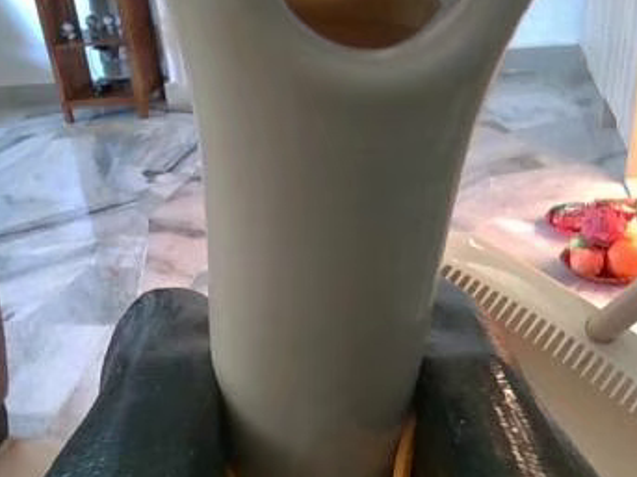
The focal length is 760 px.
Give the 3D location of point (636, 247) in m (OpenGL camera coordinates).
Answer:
(0.595, -0.020, -1.497)

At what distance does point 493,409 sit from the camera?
0.228 feet

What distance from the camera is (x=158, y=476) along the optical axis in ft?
0.197

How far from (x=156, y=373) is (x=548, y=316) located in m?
0.463

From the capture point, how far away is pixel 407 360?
70 millimetres

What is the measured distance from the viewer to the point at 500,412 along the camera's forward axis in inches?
2.71

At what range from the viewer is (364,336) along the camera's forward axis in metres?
0.066

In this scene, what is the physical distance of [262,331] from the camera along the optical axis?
6.6 centimetres

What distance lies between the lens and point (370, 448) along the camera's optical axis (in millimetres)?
73

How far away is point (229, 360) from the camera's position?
0.070 m

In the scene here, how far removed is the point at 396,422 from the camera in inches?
2.88

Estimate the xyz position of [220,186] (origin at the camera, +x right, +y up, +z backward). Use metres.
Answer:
(-0.008, 0.004, -0.063)

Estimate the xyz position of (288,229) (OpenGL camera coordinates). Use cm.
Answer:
(-0.2, 0.1, -6.1)
